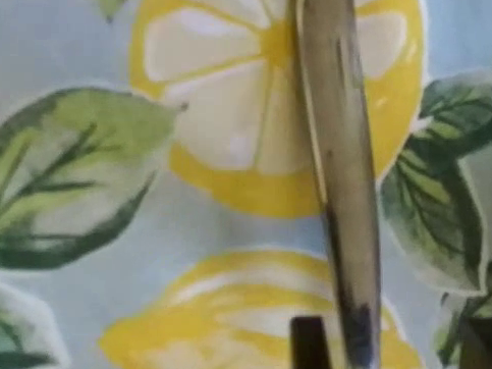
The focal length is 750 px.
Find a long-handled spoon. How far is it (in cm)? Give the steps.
Location: (349, 179)
Opposite edges: (317, 188), (376, 183)
Span in pixels = √((376 - 317)² + (188 - 183)²) = 59 px
Physical span ≈ 1.5 cm
Depth = focal length · physical span / span in pixels = 750 · 1.5 / 59 = 19.1 cm
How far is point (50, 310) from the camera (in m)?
0.166
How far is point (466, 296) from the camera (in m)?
0.209
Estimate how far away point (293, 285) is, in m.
0.189
